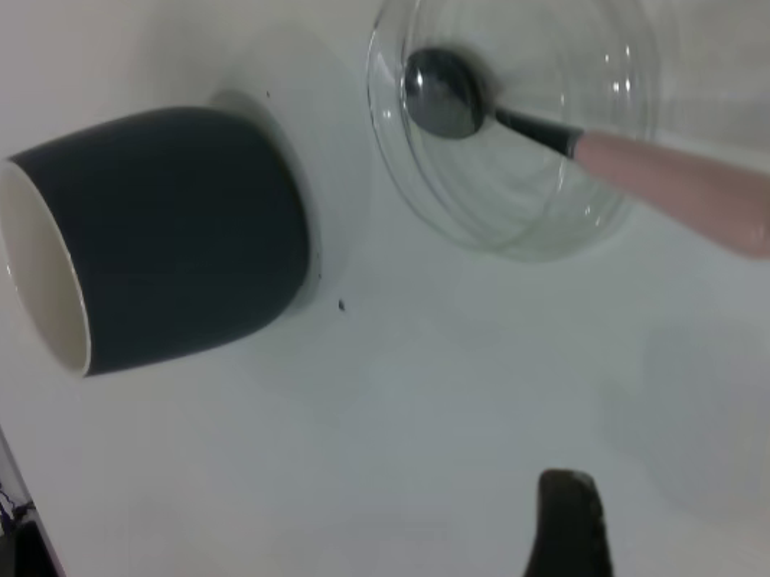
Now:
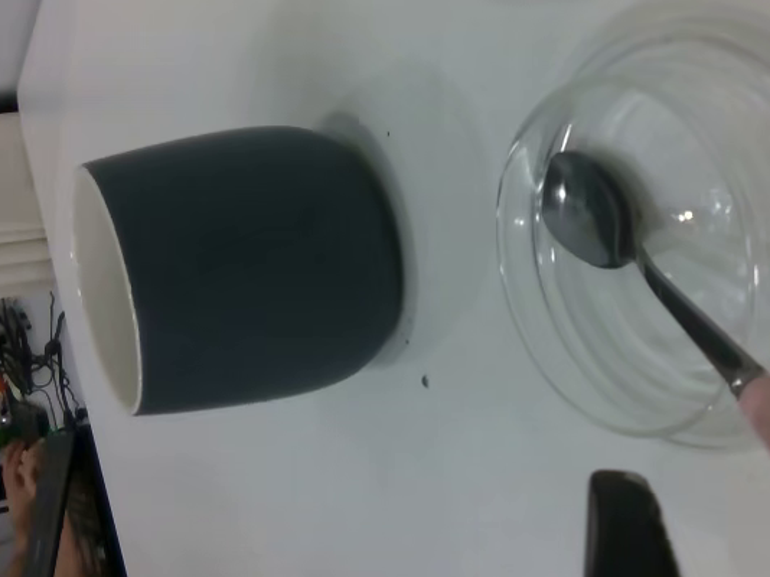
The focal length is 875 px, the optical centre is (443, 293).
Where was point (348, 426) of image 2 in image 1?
[284, 381]
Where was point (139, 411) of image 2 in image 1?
[89, 371]
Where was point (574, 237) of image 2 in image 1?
[437, 116]
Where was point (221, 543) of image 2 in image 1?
[185, 561]
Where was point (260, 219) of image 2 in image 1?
[169, 177]
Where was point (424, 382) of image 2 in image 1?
[341, 307]
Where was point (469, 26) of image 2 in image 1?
out of view
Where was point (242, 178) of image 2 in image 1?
[147, 146]
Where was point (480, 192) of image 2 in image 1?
[357, 115]
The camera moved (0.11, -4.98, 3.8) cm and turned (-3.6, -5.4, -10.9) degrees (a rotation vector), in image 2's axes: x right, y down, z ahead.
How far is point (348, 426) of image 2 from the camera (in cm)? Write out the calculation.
Same point in image 1: (284, 381)
Lens distortion: small
Corrected for the turn = (284, 381) rotated by (3.6, 5.4, 10.9) degrees = (360, 302)
Shift in y = 302 − 426 = -124 px
Pixels from centre = 302 − 293 = 9 px
Depth = (focal length × move down − pixels from centre × move ahead) ÷ shift = (875 × (-4.98) − 9 × 3.8) ÷ (-124) = (-4357.5 − 34.2) ÷ (-124) = -4391.7 ÷ (-124) = 35.4 cm
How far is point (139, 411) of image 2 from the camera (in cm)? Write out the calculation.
Same point in image 1: (89, 371)
Lens distortion: small
Corrected for the turn = (89, 371) rotated by (3.6, 5.4, 10.9) degrees = (179, 256)
Shift in y = 256 − 411 = -155 px
Pixels from centre = 256 − 293 = -37 px
Depth = (focal length × move down − pixels from centre × move ahead) ÷ shift = (875 × (-4.98) − (-37) × 3.8) ÷ (-155) = (-4357.5 − (-140.6)) ÷ (-155) = -4216.9 ÷ (-155) = 27.2 cm
